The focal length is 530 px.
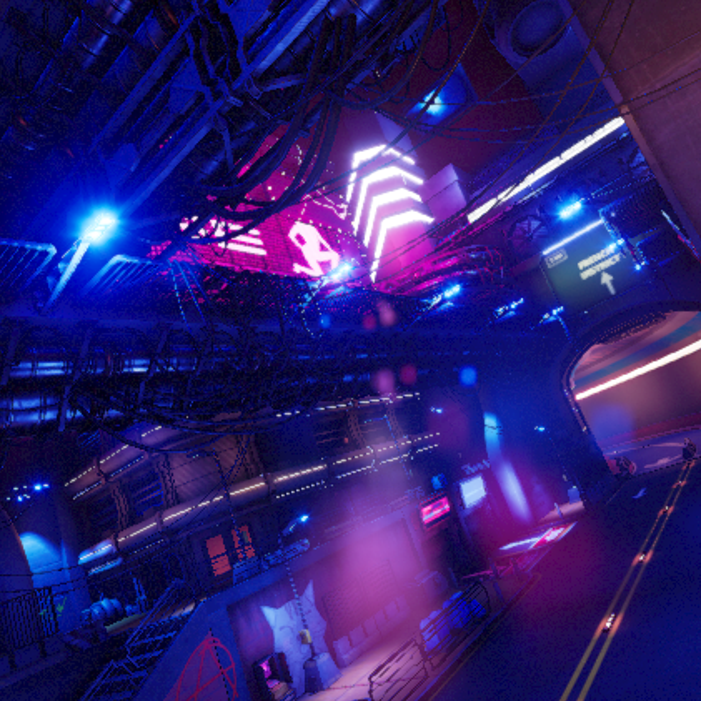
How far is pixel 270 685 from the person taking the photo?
19.3m

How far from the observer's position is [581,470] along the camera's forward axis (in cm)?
3612

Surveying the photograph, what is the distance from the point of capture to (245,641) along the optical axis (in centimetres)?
1989

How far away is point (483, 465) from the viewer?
40.2 metres

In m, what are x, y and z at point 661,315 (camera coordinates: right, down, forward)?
(26.75, -2.98, 43.74)

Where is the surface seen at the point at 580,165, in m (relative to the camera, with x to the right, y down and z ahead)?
(18.34, -14.64, 40.89)

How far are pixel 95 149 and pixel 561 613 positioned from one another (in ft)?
67.3

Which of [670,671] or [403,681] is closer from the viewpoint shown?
[670,671]

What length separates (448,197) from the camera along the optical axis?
160 ft

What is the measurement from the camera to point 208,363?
1655 cm

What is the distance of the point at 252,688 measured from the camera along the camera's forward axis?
19312 millimetres

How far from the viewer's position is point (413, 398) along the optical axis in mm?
45887

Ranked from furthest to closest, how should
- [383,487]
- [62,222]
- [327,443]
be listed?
1. [383,487]
2. [327,443]
3. [62,222]

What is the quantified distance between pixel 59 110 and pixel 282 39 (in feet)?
24.7

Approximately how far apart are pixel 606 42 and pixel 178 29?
8.61 metres

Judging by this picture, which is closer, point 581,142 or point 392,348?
point 392,348

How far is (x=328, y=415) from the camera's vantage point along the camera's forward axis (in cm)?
3793

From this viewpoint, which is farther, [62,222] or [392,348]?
[392,348]

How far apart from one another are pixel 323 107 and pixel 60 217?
9.49 meters

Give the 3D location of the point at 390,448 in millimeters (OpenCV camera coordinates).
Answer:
(3133, 7309, 39584)

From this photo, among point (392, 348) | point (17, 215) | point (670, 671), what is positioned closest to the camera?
point (670, 671)

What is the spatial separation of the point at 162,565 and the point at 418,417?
2347 centimetres

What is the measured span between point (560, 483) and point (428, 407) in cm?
1236
